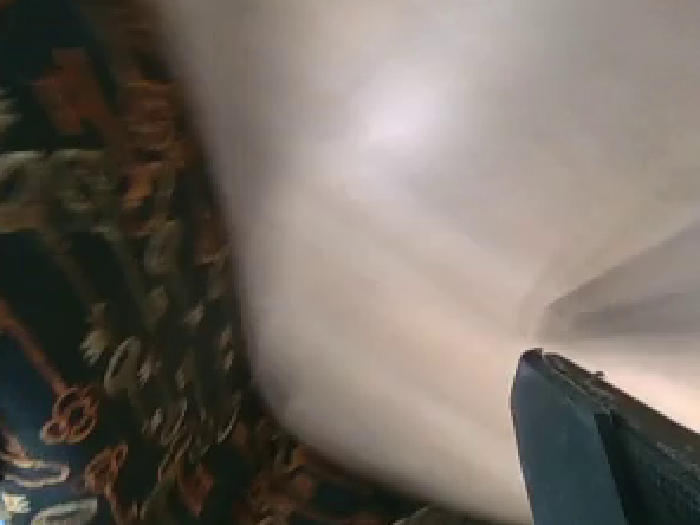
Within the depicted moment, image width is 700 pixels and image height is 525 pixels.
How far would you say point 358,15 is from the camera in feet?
0.39

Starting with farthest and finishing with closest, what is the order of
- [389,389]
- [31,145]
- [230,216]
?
[389,389]
[230,216]
[31,145]

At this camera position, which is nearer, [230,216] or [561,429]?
[561,429]

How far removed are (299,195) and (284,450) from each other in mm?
96

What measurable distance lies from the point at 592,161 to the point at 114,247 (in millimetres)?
69

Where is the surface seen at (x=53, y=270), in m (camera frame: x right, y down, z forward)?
(-0.041, 0.001, 0.124)

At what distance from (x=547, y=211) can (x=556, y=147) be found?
1.3cm

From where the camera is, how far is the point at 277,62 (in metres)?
0.13

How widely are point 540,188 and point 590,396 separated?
3.0 centimetres

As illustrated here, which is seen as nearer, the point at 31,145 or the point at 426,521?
the point at 31,145

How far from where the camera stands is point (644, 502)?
102 mm

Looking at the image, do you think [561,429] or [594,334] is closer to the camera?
[561,429]

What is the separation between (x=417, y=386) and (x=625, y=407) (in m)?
0.08

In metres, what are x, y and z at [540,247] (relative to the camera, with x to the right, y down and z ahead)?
(0.029, -0.002, 0.144)

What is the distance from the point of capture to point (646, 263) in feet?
0.46

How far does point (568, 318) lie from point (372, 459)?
86 mm

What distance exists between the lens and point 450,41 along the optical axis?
11.8cm

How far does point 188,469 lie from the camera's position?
0.598 feet

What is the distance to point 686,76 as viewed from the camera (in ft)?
0.36

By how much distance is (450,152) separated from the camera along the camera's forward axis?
134 mm

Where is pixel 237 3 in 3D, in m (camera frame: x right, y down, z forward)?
(-0.015, -0.035, 0.124)

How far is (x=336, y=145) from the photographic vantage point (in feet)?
0.46

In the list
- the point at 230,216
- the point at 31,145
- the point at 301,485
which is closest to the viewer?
the point at 31,145
